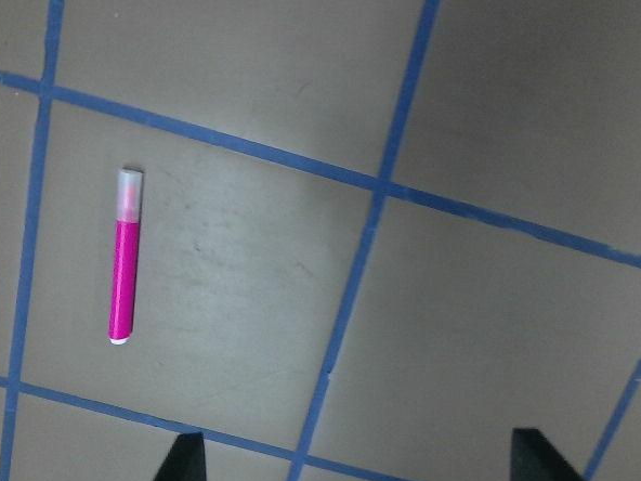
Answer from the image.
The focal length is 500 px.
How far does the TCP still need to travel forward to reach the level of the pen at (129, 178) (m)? 0.213 meters more.
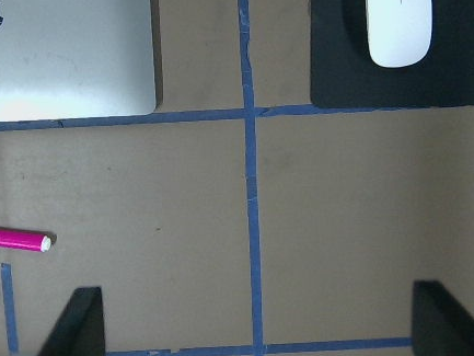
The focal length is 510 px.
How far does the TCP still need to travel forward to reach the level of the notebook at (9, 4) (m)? 0.324 meters more.
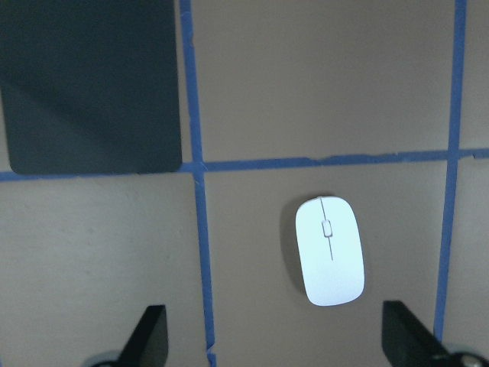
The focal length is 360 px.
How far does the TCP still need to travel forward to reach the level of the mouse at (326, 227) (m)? 0.166 meters more.
